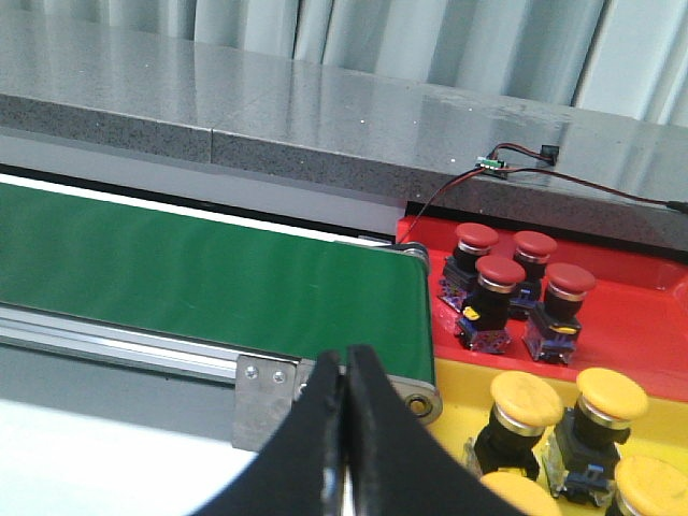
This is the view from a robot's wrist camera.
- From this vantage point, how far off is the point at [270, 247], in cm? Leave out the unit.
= 40.3
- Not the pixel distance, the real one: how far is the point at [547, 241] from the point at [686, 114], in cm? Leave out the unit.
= 83.0
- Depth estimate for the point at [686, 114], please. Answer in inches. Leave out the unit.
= 42.0
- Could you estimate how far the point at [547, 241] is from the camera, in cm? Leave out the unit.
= 46.6
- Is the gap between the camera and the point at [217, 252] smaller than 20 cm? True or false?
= False.
